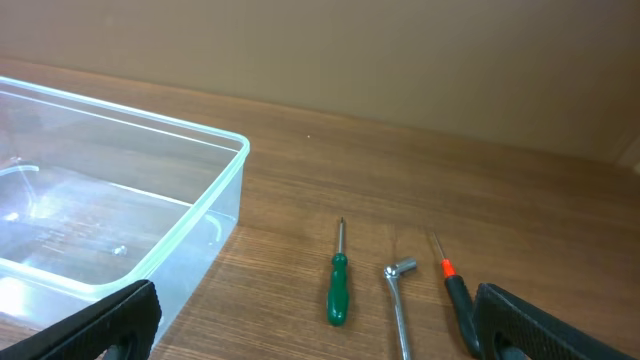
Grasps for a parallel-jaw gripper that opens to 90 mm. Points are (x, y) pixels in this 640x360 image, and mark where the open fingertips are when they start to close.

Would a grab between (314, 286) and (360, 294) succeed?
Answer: Yes

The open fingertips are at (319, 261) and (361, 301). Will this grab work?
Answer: Yes

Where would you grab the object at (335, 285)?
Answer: [[315, 286], [358, 292]]

